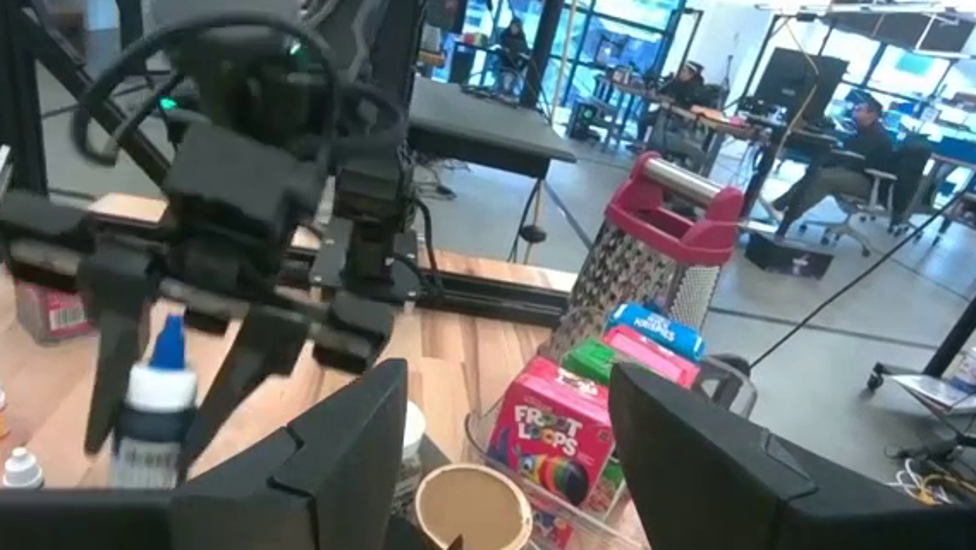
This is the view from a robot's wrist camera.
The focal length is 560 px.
Ignoring sideways offset, the white cap near x=28, y=471 is ahead of the fingertips along the tool axis by 0.161 meters.
The lateral and vertical move bringing the gripper in line with the white cap near x=28, y=471 is 0.262 meters left and 0.154 meters down.
